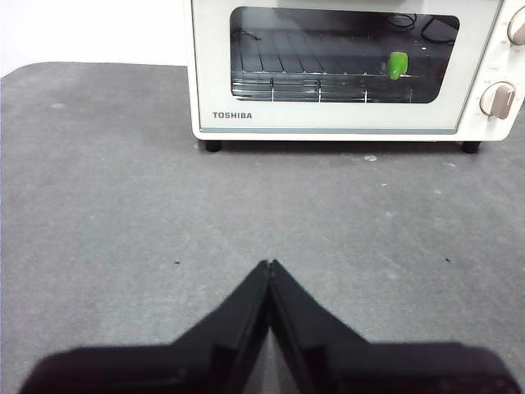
how much to nudge the hand left or right for the cream-white oven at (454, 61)
Tell me briefly.

18.9 centimetres to the right, roughly.

In the hand cam, gripper up or down to aim squarely at the cream-white oven? Answer in a sentence.

Go up.

How far should the end effector advance along its axis to be level with the cream-white oven? Tell me briefly.

About 30.2 centimetres, forward only.

